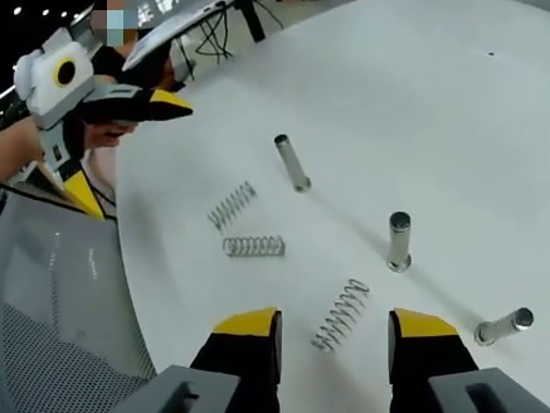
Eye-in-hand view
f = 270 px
straight-line distance the spot at (310, 204) to the spot at (354, 280) (cm) ... 7.8
straight-line distance the spot at (465, 309) to the spot at (462, 331) (cm) ... 1.5
straight-line distance the spot at (287, 64) to the spot at (267, 44) (cm) ... 17.5
sensor-to-spot at (354, 280) distance (cm) ... 17.3
